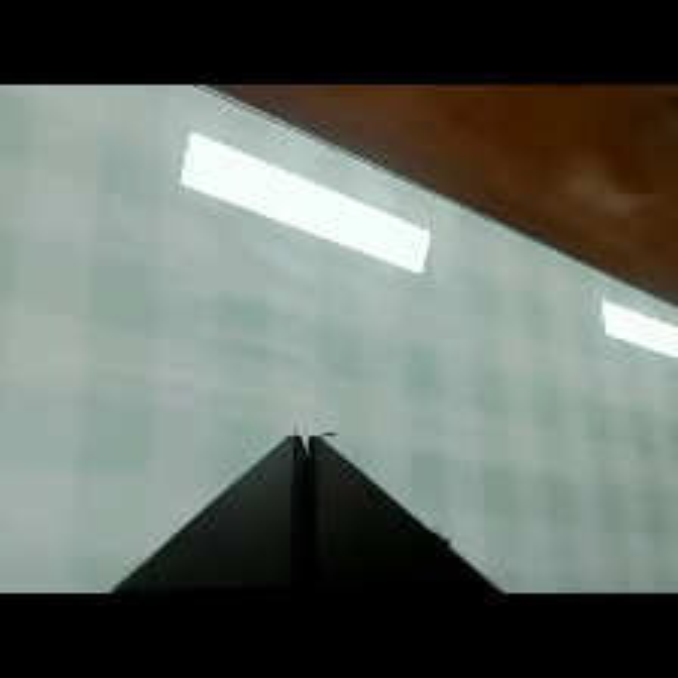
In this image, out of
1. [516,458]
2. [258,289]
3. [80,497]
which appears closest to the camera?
[80,497]

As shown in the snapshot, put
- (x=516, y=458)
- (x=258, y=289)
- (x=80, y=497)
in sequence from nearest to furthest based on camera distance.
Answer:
(x=80, y=497) → (x=258, y=289) → (x=516, y=458)

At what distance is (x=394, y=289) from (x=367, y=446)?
126 mm

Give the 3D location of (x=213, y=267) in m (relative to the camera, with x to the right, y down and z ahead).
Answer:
(-0.062, -0.050, 0.441)

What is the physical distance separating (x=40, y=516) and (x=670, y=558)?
581 mm

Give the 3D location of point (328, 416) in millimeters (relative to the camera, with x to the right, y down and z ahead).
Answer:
(8, 42, 467)

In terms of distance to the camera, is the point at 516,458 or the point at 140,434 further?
the point at 516,458

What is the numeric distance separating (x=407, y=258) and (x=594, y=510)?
10.84 inches

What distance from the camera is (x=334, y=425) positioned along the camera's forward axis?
46.8 centimetres

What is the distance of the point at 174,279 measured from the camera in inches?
16.60

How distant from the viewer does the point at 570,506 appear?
23.69 inches

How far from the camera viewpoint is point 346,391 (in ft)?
1.582

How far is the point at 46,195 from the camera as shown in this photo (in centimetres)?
38.6

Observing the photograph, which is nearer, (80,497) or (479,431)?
(80,497)

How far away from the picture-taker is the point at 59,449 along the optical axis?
14.01 inches

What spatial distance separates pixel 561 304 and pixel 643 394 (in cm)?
14.1

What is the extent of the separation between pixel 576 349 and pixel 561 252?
120 millimetres

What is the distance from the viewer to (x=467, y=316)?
0.583m

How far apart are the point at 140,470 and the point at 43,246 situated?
0.417ft

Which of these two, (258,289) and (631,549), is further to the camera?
(631,549)

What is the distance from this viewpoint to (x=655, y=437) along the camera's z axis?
2.356ft

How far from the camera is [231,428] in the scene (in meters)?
0.420

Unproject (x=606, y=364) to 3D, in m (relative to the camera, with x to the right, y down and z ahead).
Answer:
(0.279, 0.013, 0.697)
